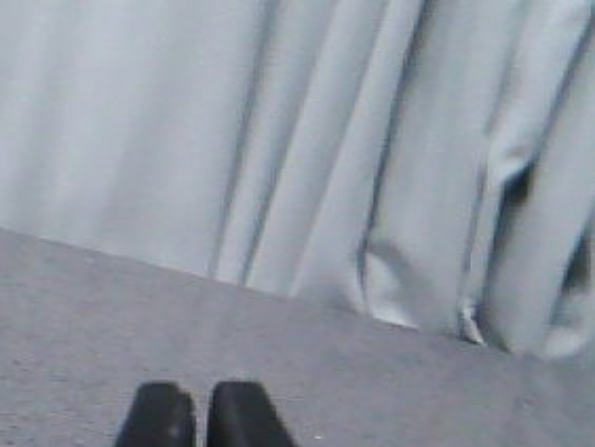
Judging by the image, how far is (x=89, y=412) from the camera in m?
0.521

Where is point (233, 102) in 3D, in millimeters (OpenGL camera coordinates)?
(-44, 83, -707)

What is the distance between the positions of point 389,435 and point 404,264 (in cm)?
18.5

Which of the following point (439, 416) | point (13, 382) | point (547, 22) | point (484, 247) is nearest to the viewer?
point (13, 382)

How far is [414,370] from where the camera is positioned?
69.8 centimetres

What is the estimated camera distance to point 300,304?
2.449 feet

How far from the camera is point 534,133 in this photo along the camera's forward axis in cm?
71.4

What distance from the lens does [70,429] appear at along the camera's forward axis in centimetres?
50.1

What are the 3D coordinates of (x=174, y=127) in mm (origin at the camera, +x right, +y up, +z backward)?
(-84, 65, -702)

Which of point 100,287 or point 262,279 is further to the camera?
point 262,279

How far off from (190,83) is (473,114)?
0.190m

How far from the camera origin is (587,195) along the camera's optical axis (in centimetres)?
73.6

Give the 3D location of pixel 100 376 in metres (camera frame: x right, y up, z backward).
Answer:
(-0.106, -0.082, -0.559)

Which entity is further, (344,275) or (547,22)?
(344,275)

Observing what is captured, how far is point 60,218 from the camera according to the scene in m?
0.721

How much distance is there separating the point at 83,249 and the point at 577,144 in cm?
34.5

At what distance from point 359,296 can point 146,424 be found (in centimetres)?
66.9

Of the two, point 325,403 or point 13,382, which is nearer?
point 13,382

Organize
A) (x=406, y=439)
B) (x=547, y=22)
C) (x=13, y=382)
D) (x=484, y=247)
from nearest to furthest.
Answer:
1. (x=13, y=382)
2. (x=406, y=439)
3. (x=547, y=22)
4. (x=484, y=247)

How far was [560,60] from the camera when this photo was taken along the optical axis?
697 millimetres

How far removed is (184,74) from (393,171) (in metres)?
0.166

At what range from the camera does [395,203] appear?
0.747 metres

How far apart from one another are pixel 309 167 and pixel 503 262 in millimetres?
160
